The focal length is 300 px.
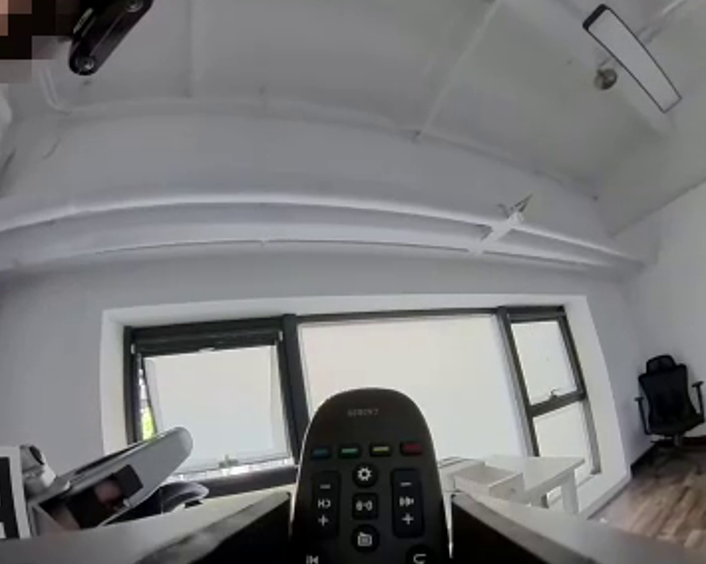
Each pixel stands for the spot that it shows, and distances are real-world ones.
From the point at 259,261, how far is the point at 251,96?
1.24 meters

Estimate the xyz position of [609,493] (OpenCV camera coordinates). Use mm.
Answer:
(2132, 1622, 1554)

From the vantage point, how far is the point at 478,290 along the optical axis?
1.94 meters

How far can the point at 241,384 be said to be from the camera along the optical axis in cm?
162.9

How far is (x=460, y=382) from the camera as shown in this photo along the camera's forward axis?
6.501 ft

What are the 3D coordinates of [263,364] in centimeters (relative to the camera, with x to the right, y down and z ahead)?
(-53.9, 47.6, 170.4)

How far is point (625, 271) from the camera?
2.61 meters

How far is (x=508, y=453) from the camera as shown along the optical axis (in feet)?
6.01

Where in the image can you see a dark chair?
(669,394)

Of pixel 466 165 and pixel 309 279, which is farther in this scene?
pixel 466 165

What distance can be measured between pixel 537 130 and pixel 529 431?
2.65 m

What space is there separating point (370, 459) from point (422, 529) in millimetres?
31

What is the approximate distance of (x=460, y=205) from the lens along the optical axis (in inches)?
56.09

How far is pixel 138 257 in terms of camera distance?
1.34m

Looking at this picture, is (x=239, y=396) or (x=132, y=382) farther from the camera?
(x=239, y=396)

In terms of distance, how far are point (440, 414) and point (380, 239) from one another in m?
1.22

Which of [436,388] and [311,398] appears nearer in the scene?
[311,398]

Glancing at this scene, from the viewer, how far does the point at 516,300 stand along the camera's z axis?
2.19 meters
